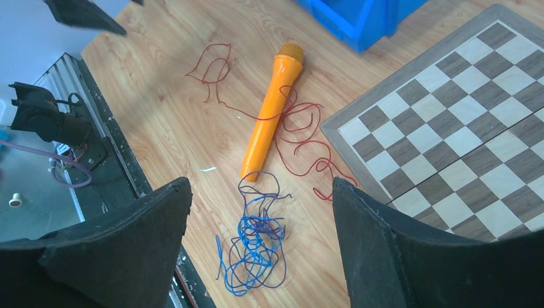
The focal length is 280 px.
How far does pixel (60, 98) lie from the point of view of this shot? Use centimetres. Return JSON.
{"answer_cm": 69.8}
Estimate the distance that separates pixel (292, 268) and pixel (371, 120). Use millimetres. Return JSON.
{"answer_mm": 234}
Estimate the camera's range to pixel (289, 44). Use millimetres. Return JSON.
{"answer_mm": 448}
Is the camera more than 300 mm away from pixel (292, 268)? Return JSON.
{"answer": true}
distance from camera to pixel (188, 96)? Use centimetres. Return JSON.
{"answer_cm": 55.1}
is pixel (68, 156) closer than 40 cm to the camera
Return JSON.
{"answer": false}
